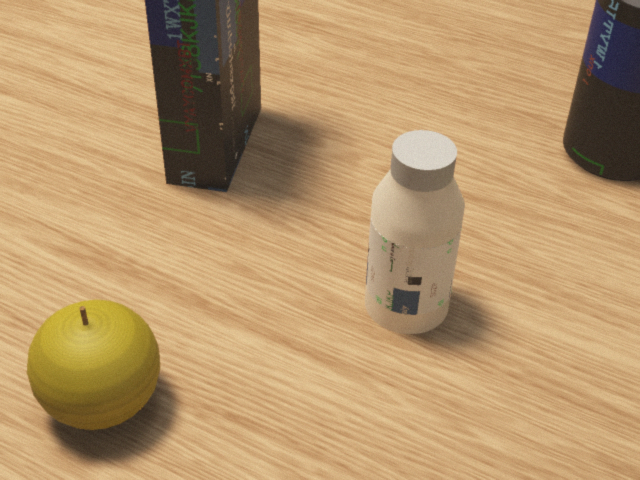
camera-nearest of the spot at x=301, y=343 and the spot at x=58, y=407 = spot at x=58, y=407
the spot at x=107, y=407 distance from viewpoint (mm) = 420
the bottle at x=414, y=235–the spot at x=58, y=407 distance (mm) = 179
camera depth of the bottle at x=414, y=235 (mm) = 449
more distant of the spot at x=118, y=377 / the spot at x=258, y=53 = spot at x=258, y=53
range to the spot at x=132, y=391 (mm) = 424
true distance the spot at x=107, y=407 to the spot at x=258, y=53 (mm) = 274
